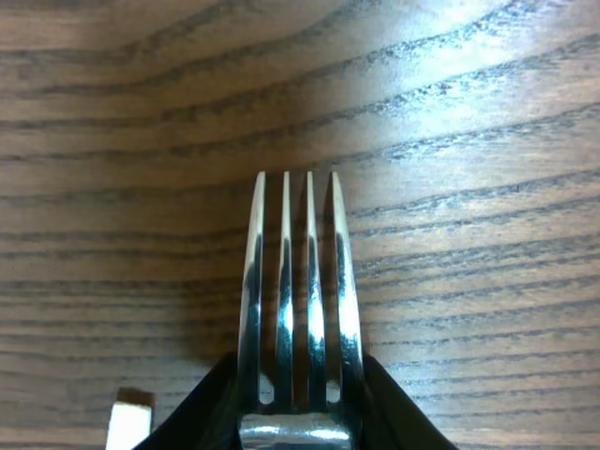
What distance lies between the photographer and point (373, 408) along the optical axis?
0.071 meters

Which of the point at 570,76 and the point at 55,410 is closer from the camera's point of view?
the point at 570,76

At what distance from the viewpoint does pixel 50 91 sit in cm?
8.0

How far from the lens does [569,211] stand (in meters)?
0.085

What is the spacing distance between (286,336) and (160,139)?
0.048 metres

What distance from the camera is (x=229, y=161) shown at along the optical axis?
0.274 feet

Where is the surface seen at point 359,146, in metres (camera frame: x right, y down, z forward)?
(0.012, -0.016, 0.082)

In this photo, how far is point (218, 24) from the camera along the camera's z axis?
0.251ft

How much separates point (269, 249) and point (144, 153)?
3.3 centimetres

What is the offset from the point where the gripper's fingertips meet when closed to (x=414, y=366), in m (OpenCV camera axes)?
(0.028, 0.000, 0.001)

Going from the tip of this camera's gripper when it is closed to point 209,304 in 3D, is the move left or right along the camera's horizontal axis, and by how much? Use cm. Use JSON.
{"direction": "left", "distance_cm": 2.0}

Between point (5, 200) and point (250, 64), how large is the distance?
0.060 meters

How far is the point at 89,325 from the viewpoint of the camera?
9.4 cm

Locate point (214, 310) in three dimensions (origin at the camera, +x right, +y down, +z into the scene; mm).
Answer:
(-20, 20, 93)

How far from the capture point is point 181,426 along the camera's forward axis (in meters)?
0.061

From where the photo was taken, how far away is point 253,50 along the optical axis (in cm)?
7.8

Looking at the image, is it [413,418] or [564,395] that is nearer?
[413,418]

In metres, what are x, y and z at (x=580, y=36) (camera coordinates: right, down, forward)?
(0.053, -0.036, 0.076)

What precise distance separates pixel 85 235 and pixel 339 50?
0.216 feet

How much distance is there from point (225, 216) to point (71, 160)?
3.4cm

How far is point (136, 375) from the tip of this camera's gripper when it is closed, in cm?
3.9

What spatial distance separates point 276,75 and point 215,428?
0.210 feet

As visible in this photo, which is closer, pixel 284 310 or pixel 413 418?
pixel 413 418

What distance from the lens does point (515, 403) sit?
0.098 m
